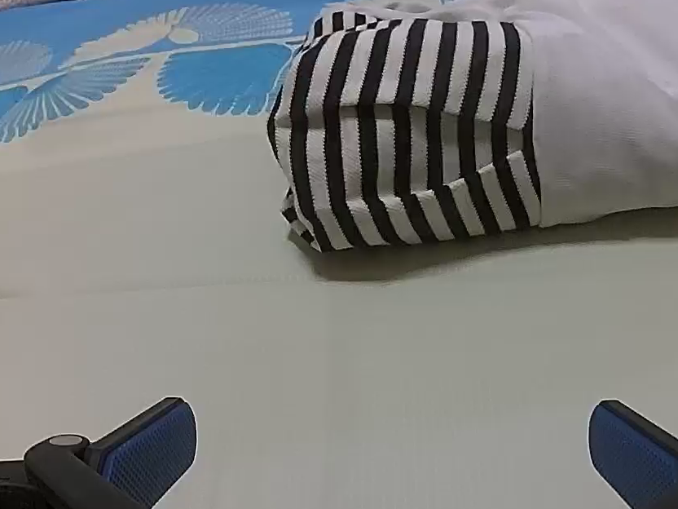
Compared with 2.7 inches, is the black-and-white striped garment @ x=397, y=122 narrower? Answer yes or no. No.
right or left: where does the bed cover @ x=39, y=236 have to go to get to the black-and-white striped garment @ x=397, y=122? Right.
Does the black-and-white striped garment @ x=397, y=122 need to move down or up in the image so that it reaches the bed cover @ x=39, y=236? Down.
